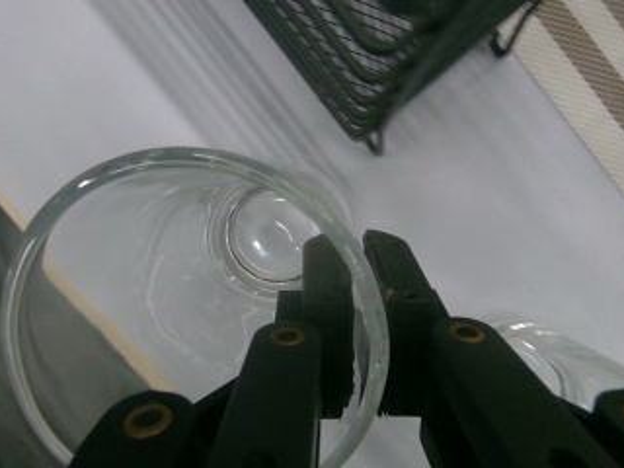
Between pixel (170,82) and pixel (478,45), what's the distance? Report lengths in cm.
Best guess: 12.6 centimetres.
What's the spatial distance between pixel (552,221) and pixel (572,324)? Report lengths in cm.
Estimated: 4.4 centimetres.
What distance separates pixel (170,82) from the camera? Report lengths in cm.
Close to 17.6 centimetres.
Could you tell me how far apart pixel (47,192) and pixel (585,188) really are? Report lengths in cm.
They're about 22.5 centimetres apart.
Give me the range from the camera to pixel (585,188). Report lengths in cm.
17.0 centimetres, roughly.
